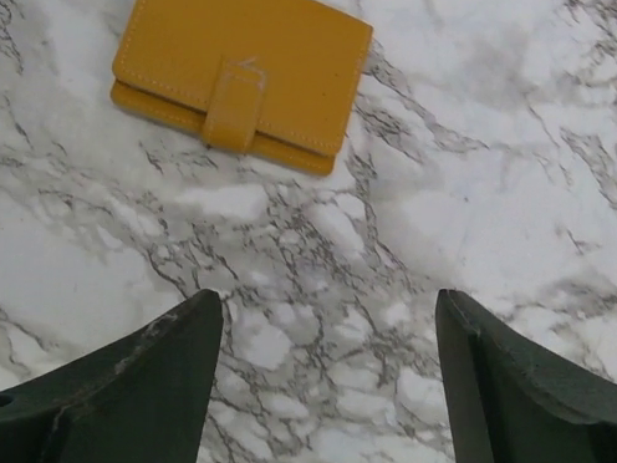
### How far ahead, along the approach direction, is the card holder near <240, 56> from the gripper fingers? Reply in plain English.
To be level with the card holder near <240, 56>, the gripper must still advance 0.132 m.

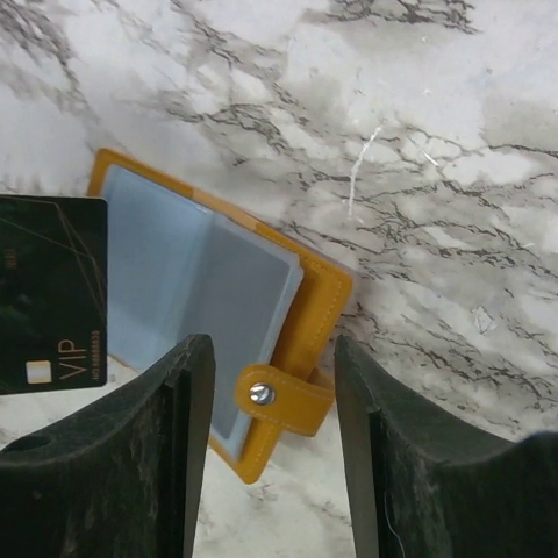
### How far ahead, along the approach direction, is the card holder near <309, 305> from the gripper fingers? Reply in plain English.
To be level with the card holder near <309, 305>, the gripper must still advance 0.043 m.

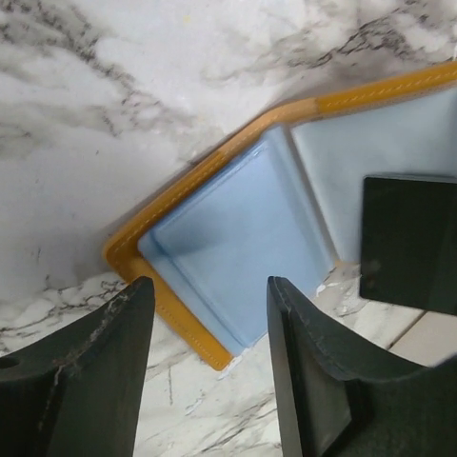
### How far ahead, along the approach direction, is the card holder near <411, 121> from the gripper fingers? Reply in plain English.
To be level with the card holder near <411, 121>, the gripper must still advance 0.042 m.

